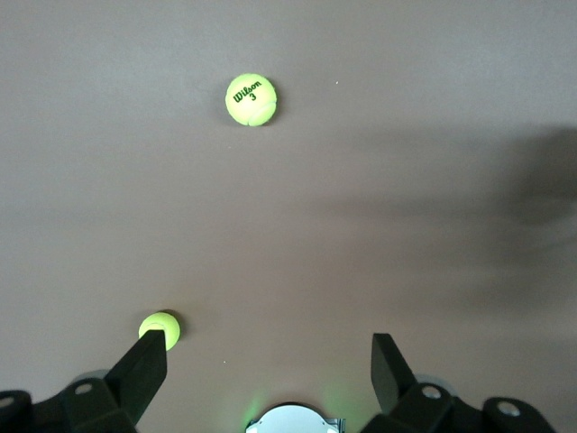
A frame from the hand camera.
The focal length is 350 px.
| hand lateral shift for the ball at pixel x=251, y=95 | Left by 4.3 cm |
| Camera frame vertical offset sign from the tool axis for the ball at pixel x=251, y=95 | Up |
| remaining stroke from the fingertips to the ball at pixel x=251, y=95 | 31.1 cm |
